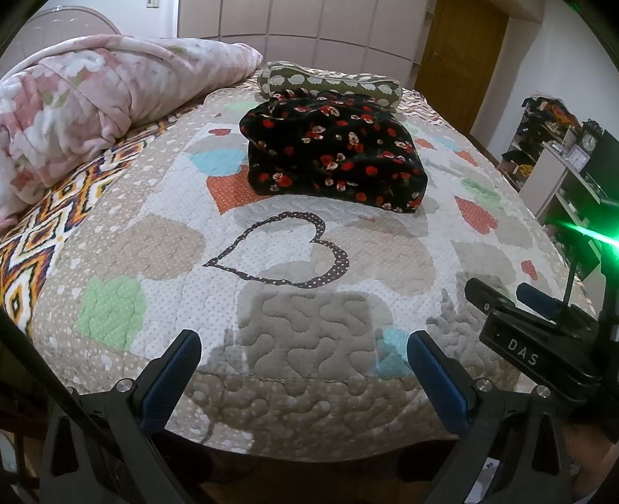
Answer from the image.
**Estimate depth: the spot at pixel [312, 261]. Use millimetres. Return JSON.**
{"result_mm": 224}

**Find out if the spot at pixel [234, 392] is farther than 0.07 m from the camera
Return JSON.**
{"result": true}

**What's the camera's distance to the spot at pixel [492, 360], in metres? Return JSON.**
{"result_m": 0.180}

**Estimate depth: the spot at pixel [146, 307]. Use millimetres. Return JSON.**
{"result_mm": 165}

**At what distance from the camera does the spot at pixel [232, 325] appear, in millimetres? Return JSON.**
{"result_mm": 169}

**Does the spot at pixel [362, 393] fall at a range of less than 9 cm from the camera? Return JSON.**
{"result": false}

